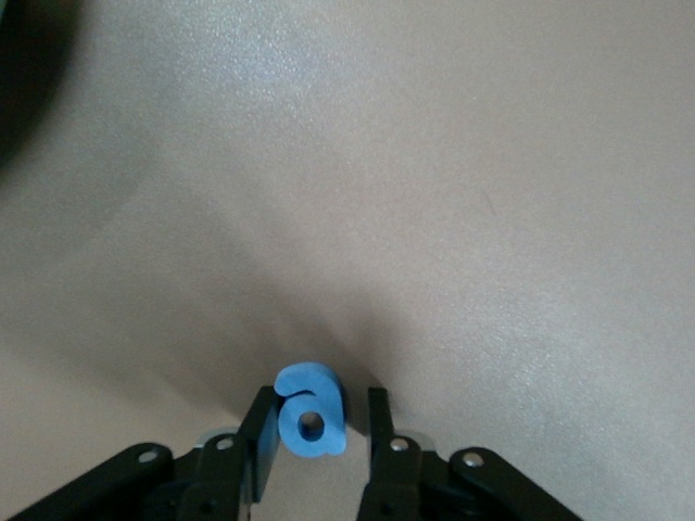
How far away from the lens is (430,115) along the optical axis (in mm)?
142

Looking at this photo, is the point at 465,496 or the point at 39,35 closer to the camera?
the point at 465,496

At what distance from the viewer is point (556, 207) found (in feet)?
0.481

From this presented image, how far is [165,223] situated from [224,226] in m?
0.021

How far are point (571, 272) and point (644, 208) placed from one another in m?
0.033

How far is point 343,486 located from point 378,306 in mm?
71

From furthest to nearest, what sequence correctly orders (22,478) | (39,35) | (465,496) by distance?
(22,478) → (39,35) → (465,496)

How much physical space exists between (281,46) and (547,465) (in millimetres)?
180

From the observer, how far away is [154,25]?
0.138 m

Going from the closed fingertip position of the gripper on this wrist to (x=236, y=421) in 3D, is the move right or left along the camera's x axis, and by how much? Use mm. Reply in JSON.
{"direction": "left", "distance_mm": 32}

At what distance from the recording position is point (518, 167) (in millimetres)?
145

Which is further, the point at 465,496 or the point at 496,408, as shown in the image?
the point at 496,408

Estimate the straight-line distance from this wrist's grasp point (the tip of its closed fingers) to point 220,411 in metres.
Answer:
0.040

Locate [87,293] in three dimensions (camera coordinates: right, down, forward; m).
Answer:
(-0.094, 0.010, 0.150)

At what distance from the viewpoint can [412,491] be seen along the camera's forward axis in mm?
91

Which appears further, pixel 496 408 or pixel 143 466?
pixel 496 408

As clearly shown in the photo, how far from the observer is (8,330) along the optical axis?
151 millimetres

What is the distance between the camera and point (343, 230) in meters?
0.147

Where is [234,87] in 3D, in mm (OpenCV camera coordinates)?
(-39, -60, 141)

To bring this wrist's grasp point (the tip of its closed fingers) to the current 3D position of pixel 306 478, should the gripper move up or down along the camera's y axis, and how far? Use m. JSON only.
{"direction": "down", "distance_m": 0.019}

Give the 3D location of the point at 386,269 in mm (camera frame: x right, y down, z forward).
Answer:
(12, 2, 149)

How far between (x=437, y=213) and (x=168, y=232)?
0.309 feet

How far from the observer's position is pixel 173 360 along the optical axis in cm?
15.3

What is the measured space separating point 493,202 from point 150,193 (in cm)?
11.9

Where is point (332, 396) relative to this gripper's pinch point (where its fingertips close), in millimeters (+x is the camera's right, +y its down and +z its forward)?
(4, -17, -19)

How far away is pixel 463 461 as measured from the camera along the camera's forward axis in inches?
4.28

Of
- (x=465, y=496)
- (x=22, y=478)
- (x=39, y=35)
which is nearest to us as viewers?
(x=465, y=496)
